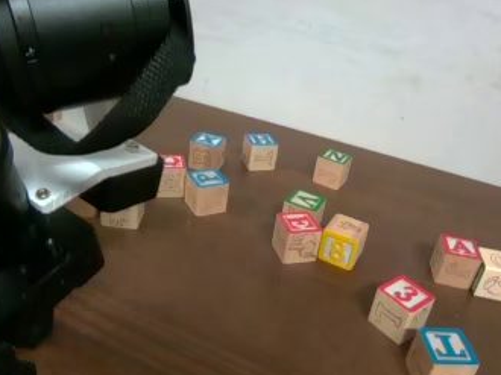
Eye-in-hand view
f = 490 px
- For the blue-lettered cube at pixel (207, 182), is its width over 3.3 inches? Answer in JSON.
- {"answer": false}
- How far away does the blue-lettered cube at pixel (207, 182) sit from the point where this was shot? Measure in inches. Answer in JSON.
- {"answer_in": 17.2}
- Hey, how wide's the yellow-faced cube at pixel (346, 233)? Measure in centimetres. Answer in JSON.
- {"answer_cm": 3.3}
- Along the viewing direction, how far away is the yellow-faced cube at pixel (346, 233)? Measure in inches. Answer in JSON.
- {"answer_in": 15.8}
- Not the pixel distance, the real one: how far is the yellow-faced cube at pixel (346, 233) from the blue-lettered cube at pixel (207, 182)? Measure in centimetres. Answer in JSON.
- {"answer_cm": 13.0}
